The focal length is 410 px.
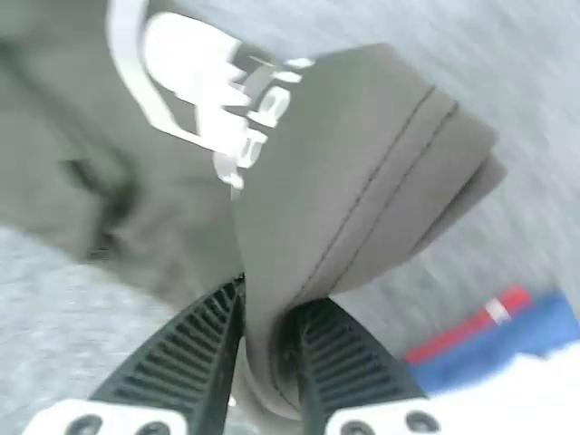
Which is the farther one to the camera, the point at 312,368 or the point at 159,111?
the point at 159,111

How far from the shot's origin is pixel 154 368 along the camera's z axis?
88mm

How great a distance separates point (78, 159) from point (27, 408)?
0.158 m

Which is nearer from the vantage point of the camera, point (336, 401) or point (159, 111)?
point (336, 401)

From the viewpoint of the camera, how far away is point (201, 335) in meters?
0.101

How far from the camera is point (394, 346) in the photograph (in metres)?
0.277

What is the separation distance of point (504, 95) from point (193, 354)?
245 mm

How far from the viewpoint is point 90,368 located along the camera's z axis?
0.807ft

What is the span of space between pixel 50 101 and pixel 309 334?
7.27 inches

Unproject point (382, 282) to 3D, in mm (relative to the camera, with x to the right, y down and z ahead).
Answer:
(55, 42, 266)

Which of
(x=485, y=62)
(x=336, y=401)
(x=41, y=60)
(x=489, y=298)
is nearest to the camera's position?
(x=336, y=401)

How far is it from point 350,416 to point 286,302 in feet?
0.153

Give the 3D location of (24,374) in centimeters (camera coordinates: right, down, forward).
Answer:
(-16.2, 9.3, 24.0)

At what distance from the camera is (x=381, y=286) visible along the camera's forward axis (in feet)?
0.873

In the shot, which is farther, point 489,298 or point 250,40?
point 489,298

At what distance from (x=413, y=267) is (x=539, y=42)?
16.0 cm

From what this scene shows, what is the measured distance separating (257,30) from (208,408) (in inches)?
7.84

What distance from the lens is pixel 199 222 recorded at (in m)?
0.221

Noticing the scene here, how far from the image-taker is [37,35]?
0.207 meters

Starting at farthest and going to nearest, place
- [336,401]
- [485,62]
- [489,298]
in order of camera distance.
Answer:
[489,298] > [485,62] > [336,401]

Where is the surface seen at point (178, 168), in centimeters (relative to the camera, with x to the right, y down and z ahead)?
(-6.3, -2.6, 21.5)

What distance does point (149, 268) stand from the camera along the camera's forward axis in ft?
0.778

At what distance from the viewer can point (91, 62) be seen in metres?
0.207
